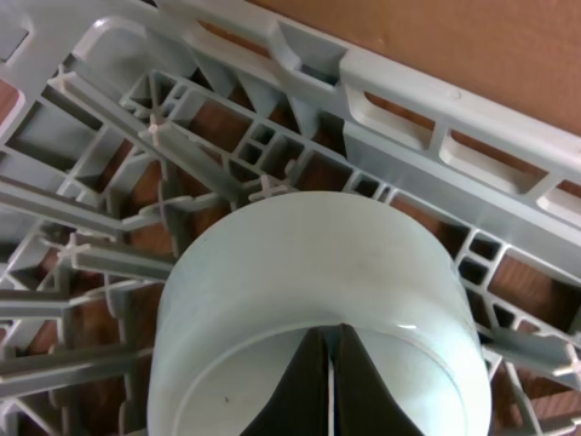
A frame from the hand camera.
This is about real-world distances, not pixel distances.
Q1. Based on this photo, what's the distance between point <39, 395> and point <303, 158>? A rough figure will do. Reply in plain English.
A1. The distance is about 194 millimetres.

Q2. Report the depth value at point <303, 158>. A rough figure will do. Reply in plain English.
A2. Depth: 218 millimetres.

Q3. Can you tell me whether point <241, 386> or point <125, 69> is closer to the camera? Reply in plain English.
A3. That would be point <241, 386>.

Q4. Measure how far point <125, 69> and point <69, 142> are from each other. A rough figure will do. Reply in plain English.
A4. About 55 millimetres.

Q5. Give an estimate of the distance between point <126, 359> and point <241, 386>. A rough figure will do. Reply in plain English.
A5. I'd say 121 millimetres.

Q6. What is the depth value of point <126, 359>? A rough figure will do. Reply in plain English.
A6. Maybe 207 millimetres.

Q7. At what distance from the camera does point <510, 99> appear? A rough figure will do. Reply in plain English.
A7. Approximately 203 millimetres.

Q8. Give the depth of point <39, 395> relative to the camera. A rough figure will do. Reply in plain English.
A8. 224 millimetres or so.

